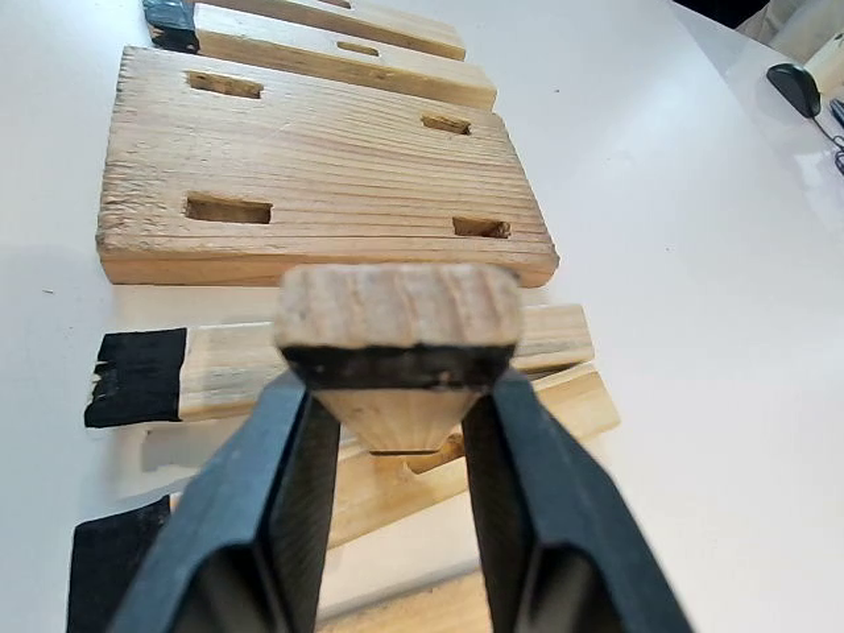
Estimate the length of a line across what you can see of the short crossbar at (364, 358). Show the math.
True size: about 3.4 cm
Edges: (285, 358), (512, 358)
Size in the image = 512 - 285 = 227 px
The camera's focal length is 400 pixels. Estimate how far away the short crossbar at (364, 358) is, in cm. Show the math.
Depth = focal length * true size / size in the image = 400 * 3.4 / 227 = 6.0 cm
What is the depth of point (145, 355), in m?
0.13
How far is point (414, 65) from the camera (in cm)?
24.4
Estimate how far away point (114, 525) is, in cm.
11.5
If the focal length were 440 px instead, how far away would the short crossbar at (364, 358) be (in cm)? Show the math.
Depth = focal length * true size / size in the image = 440 * 3.4 / 227 = 6.6 cm
